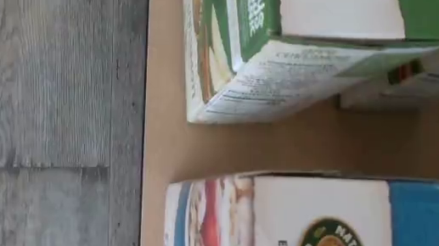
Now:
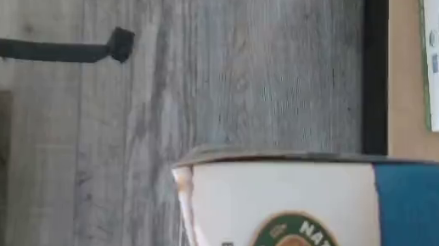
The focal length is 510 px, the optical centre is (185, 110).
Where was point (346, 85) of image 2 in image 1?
[131, 77]
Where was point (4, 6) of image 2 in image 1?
out of view
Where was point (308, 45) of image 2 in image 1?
[90, 32]
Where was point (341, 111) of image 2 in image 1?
[125, 107]
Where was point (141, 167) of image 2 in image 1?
out of view
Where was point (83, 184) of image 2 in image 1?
out of view
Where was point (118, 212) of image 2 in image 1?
out of view
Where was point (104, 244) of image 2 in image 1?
out of view
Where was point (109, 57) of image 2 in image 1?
out of view
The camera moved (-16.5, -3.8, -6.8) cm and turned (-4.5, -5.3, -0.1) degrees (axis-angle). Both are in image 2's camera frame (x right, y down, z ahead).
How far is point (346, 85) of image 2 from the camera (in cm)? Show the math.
Match in image 1: (131, 77)
Lens distortion: small
With the camera's turn undone = (131, 77) rotated by (4.5, 5.3, 0.1) degrees = (178, 37)
Parallax in x = 178 - 346 = -168 px
Pixels from centre = 178 - 185 = -7 px
Depth = (focal length * move right - pixels from centre * move ahead) / parallax = (510 * (-16.5) - (-7) * (-6.8)) / (-168) = (-8415 - 47.6) / (-168) = -8462.6 / (-168) = 50.4 cm
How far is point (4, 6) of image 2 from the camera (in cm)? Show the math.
Match in image 1: out of view, so can't triangulate
Depth ≈ 52.6 cm
